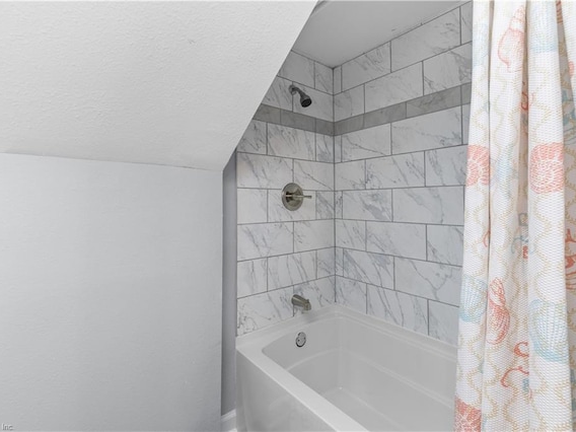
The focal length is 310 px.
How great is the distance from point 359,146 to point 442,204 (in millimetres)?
642

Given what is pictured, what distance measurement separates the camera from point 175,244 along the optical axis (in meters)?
1.37

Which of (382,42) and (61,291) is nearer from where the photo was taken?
(61,291)

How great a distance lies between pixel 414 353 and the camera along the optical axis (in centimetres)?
165

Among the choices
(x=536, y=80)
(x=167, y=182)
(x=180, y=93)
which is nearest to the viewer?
(x=536, y=80)

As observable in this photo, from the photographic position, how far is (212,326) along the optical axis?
1.49 m

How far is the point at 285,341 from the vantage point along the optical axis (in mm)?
1796

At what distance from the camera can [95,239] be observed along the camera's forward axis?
1.20 metres

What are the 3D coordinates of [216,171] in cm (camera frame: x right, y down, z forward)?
(-33, -21, 149)

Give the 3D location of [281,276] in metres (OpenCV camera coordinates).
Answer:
(-0.04, 0.35, 1.85)

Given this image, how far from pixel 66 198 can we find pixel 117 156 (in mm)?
225

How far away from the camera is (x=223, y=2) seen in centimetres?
92

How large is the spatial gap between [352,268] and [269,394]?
2.98 ft

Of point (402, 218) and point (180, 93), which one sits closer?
point (180, 93)

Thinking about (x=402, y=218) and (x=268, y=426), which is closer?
(x=268, y=426)

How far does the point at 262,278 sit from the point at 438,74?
4.68 feet

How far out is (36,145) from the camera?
3.56 feet

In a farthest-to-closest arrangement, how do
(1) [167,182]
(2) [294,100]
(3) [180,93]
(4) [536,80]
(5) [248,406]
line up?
(2) [294,100], (5) [248,406], (1) [167,182], (3) [180,93], (4) [536,80]

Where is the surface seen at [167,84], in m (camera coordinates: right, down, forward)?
(-0.40, -0.44, 1.06)

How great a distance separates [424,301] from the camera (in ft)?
5.41

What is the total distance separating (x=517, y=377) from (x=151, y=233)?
130cm

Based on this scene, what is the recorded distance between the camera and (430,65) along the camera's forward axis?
63.3 inches

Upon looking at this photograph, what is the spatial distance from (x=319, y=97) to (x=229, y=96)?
3.39 ft
